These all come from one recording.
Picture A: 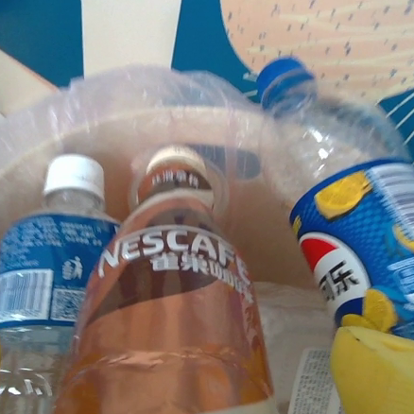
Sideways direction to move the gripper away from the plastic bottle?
Left.
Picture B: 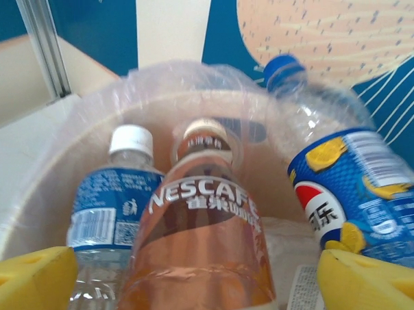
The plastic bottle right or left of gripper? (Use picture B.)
Right.
